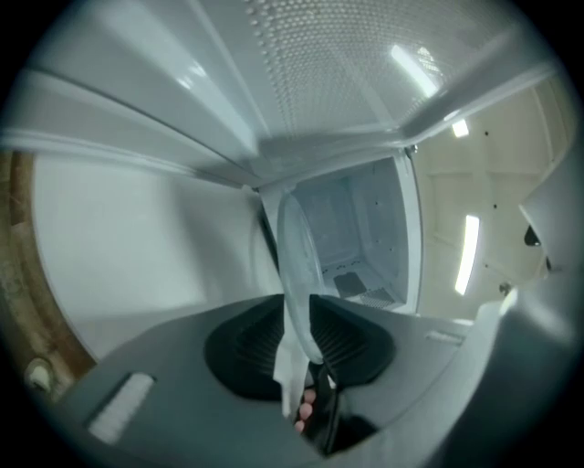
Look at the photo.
- depth of the point at (360,277) (cm): 33.8
- more distant: the point at (285,170) or the point at (330,169): point at (330,169)
- farther one between the point at (364,293) and the point at (394,162): point at (364,293)
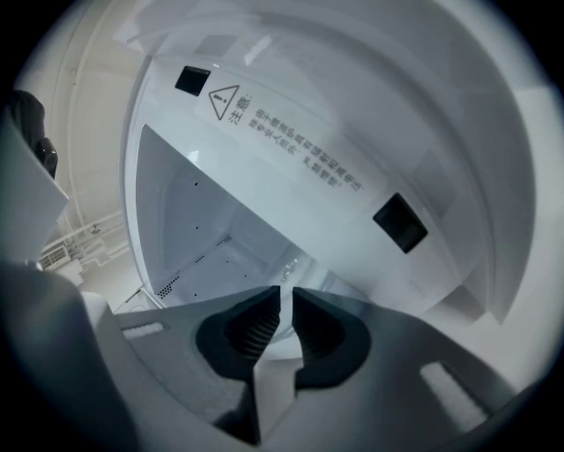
- depth of the warning label @ (282,137) (cm): 3.6
- more distant: the point at (214,240) or the point at (334,239): point at (214,240)
- farther one between the point at (382,173) and the point at (166,244): point at (166,244)
